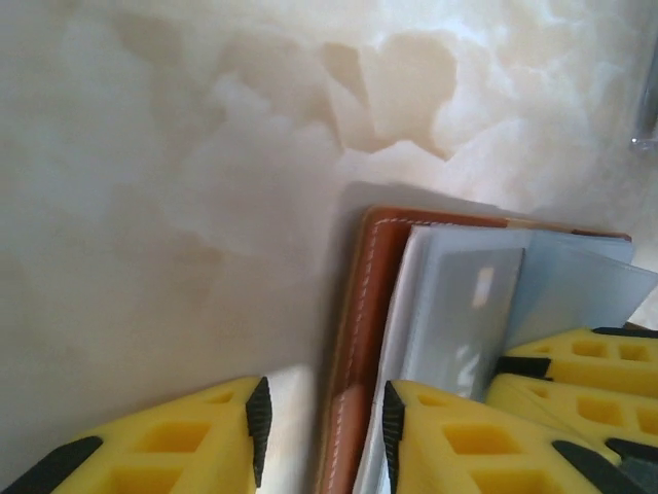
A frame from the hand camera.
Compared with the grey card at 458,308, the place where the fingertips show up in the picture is lower.
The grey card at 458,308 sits 4.4 centimeters from the gripper's fingertips.
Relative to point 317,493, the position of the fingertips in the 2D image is higher.
